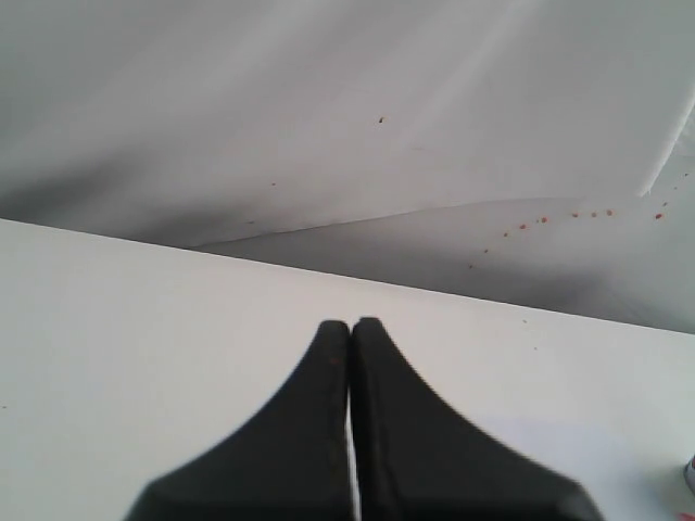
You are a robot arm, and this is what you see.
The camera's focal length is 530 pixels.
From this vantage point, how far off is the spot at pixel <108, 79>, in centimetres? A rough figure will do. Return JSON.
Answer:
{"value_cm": 63}
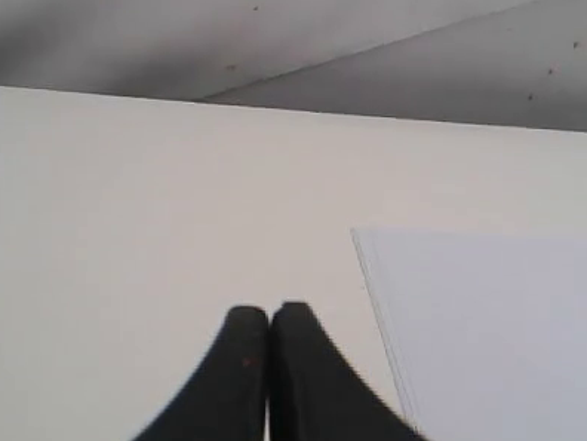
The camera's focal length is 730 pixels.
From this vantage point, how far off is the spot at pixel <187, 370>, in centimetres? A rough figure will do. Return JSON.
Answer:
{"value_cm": 40}
